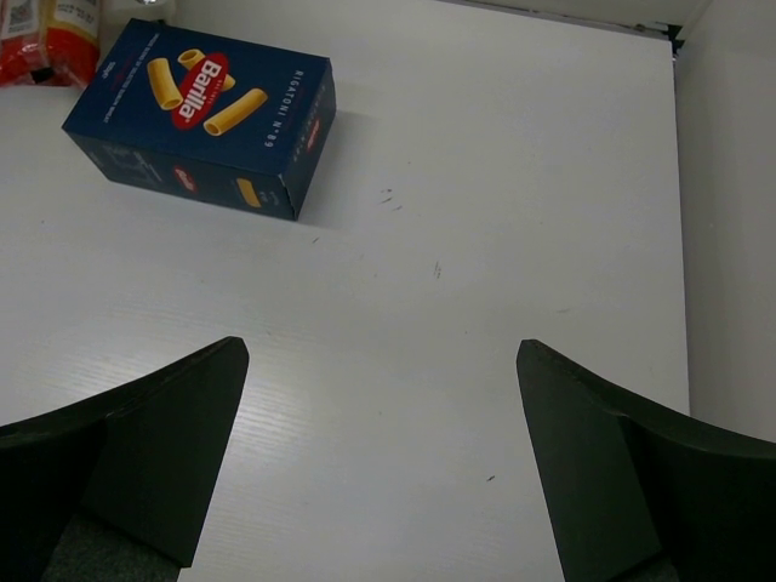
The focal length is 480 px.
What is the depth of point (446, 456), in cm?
37.9
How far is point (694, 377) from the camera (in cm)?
43.7
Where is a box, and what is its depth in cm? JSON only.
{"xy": [216, 120], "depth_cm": 40.1}
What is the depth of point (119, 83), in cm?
41.2
